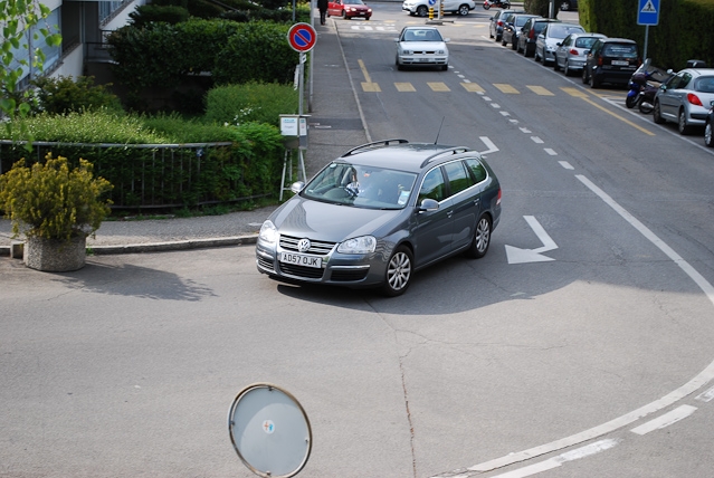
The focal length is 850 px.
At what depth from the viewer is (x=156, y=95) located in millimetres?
28359

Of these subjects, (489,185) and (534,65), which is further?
(534,65)

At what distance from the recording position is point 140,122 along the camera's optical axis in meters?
15.6

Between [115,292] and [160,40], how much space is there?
1839 centimetres

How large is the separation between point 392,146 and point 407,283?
2748 millimetres

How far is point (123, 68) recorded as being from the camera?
27.3m

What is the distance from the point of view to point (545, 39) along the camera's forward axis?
38.6m

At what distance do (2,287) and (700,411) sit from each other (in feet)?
25.5

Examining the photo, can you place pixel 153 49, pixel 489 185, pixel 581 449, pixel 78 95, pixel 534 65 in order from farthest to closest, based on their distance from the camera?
1. pixel 534 65
2. pixel 153 49
3. pixel 78 95
4. pixel 489 185
5. pixel 581 449

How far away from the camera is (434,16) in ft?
211

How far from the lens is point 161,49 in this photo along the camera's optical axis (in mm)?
27031

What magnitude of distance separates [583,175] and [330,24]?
3904cm

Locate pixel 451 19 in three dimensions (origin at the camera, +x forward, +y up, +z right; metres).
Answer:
(62.41, 16.07, 6.95)

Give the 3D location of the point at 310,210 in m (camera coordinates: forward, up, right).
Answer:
(10.72, 0.36, -0.59)

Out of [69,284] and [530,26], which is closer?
[69,284]

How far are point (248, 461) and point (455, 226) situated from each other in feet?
26.0

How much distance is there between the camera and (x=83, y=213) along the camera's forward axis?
1096 cm

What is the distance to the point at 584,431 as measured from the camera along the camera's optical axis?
6789mm

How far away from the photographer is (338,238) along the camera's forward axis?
9.97 metres

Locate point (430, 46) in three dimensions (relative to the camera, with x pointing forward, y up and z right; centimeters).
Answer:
(3472, 785, 300)

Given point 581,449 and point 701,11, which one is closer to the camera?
point 581,449

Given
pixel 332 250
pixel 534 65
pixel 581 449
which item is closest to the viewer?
pixel 581 449

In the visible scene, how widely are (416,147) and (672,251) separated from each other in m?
4.17
